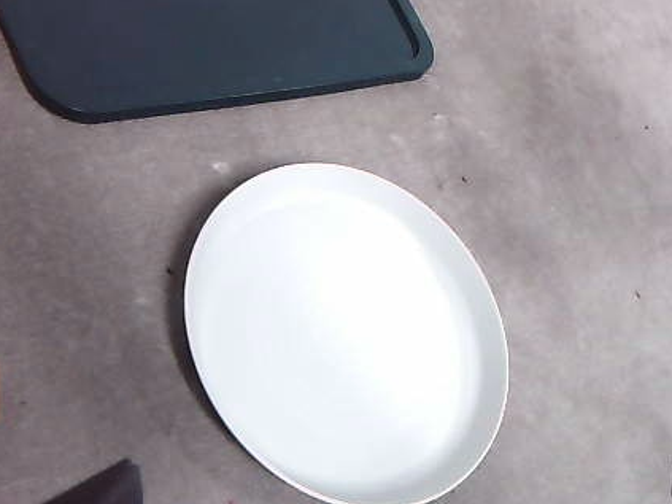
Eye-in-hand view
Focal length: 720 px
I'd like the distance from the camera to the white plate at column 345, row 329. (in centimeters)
Roughly 37.9 cm from the viewpoint.
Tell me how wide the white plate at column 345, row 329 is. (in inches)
I'd estimate 7.3 in.
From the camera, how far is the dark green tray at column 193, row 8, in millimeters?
403 mm.
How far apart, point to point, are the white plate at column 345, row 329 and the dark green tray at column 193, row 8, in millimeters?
I get 200 mm.
